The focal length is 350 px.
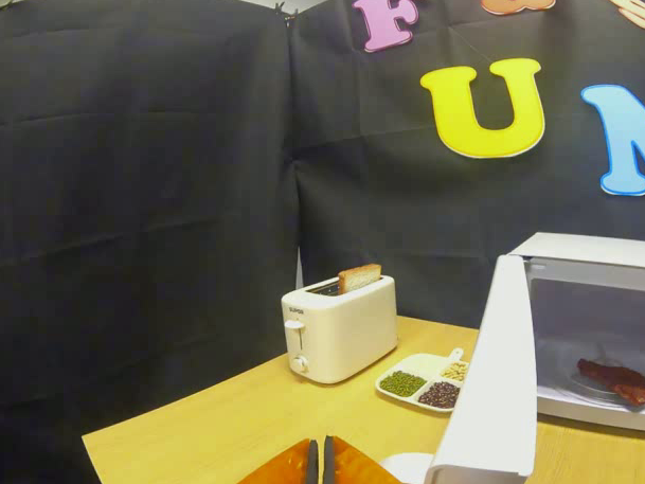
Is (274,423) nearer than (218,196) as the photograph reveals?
Yes

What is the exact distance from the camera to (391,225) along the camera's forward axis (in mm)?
929

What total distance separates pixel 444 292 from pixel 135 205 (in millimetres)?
810

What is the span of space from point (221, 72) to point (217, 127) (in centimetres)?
22.2

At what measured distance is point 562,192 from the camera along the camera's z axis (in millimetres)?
634

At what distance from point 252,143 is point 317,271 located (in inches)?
19.76

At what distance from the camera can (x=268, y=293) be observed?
1027mm

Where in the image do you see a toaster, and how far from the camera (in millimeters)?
(339, 328), 534 millimeters

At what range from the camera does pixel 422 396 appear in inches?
17.97

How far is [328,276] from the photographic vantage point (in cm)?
107.3

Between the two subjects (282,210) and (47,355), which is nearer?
(47,355)

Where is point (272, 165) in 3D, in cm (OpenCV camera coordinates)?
(-15.1, -27.4, 104.5)

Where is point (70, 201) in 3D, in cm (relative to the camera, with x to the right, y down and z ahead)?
(-57.2, -13.9, 64.3)

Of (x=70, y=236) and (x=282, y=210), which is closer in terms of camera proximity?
(x=70, y=236)

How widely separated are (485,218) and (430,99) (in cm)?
39.7

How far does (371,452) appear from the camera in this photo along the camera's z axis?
351mm

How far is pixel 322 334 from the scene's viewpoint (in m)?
0.523

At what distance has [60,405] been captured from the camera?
0.569 m

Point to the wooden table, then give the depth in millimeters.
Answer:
[191,440], 397 millimeters
